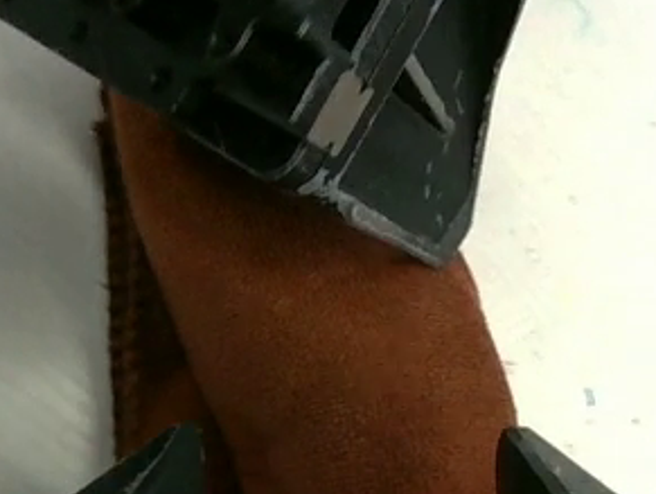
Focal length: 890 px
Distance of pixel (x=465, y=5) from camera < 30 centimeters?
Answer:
yes
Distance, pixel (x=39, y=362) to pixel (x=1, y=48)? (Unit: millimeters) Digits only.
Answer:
74
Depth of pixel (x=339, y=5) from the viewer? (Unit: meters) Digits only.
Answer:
0.104
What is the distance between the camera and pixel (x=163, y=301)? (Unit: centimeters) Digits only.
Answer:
20.3
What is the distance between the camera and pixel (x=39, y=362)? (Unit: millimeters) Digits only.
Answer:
202
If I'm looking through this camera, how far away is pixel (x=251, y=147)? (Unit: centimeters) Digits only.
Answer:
11.6
